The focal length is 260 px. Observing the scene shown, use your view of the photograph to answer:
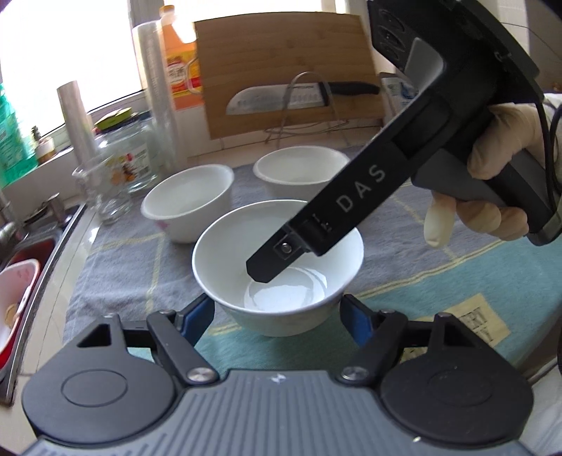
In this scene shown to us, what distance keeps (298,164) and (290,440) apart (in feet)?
1.099

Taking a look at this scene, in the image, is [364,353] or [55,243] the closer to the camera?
[364,353]

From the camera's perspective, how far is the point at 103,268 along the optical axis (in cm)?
27.4

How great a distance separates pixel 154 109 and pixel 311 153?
0.977 ft

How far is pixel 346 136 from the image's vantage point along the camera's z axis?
52.8 cm

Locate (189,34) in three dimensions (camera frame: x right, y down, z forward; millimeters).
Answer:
(-174, -400, 387)

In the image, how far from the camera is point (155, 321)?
0.089 metres

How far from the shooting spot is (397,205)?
31.3cm

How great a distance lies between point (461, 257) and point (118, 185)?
1.538ft

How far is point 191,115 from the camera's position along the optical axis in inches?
18.89

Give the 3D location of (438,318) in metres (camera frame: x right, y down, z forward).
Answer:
(0.063, 0.032, 0.084)

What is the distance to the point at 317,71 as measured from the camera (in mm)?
425

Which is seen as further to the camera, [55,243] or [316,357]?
[55,243]

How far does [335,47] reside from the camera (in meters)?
0.416

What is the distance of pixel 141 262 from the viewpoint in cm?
27.7

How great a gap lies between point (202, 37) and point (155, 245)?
15.23 inches

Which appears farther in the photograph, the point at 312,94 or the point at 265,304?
the point at 312,94

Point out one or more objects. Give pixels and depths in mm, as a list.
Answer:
- cutting board (288, 70): 416 mm
